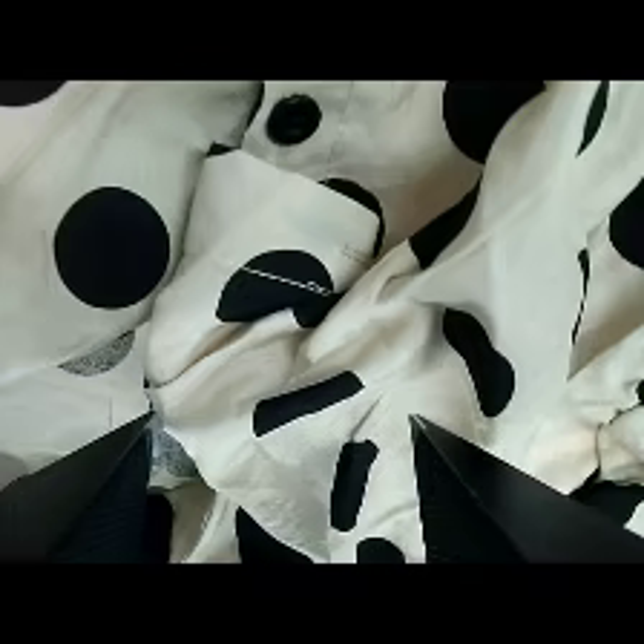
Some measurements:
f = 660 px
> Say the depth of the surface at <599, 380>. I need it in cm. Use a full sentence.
From the lens, the surface at <599, 380> is about 18.3 centimetres away.
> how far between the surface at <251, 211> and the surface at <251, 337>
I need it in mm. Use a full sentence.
The distance separating the surface at <251, 211> and the surface at <251, 337> is roughly 31 millimetres.
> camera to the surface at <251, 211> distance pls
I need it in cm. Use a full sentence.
The depth of the surface at <251, 211> is 15.2 centimetres.
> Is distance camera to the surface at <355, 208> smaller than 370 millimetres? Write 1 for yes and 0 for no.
1
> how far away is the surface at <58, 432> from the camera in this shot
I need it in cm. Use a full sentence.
From where the picture was taken, the surface at <58, 432> is about 19.5 centimetres away.
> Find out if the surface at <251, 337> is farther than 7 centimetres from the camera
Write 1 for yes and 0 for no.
1
